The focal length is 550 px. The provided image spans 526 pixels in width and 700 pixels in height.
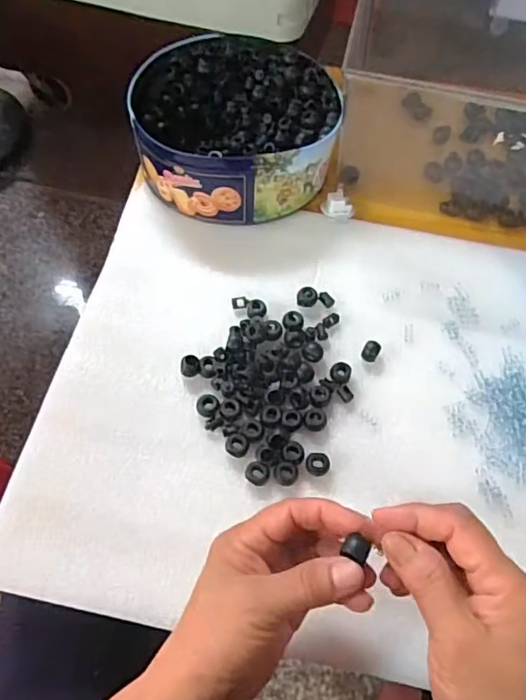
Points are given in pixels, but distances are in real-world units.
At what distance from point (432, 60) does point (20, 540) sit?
5.413 feet

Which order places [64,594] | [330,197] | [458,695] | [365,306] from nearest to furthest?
[458,695], [64,594], [365,306], [330,197]

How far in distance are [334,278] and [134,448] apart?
0.228 m

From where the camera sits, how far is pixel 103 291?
1.530ft

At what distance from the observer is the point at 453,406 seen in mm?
444

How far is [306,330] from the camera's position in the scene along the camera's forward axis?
46.2 centimetres

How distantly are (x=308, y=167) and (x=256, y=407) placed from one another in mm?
225

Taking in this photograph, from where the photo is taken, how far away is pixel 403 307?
1.591ft

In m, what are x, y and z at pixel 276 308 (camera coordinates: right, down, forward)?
(0.011, -0.036, 0.474)

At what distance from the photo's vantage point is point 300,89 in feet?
1.752

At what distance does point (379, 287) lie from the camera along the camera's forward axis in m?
0.494

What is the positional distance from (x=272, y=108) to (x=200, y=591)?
44.0 cm

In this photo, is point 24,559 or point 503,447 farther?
point 503,447

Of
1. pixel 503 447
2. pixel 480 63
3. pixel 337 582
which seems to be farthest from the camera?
pixel 480 63

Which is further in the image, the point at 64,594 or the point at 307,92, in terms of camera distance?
the point at 307,92

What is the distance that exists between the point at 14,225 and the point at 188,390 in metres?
0.912

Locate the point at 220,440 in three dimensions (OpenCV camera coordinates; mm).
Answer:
(-32, 69, 422)

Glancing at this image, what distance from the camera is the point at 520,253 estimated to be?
522 mm

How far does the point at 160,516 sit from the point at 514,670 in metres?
0.240

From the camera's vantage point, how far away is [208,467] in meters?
0.415

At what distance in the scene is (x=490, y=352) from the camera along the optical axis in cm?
46.5

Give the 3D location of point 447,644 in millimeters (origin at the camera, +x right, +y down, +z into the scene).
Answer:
(86, 138, 257)
